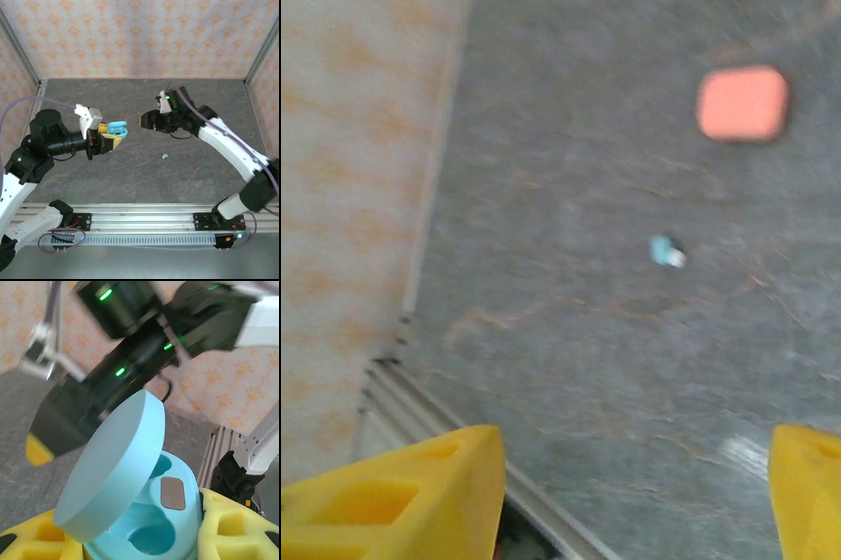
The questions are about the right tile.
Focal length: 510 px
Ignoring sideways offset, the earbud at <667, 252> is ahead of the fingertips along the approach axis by 26.5 cm.
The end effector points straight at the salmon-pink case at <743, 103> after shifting 7.0 cm to the right and 2.0 cm up.
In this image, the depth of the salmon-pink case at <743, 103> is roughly 32.4 cm.
